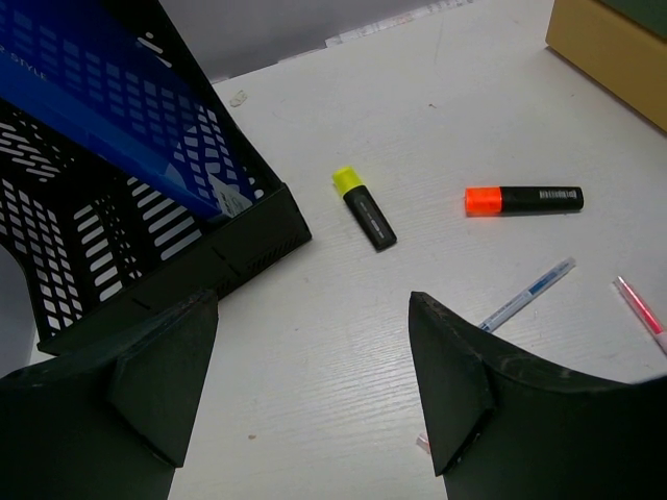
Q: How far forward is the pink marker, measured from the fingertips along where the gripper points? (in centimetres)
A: 10.1 centimetres
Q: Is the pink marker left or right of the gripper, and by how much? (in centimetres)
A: Right: 26.2 centimetres
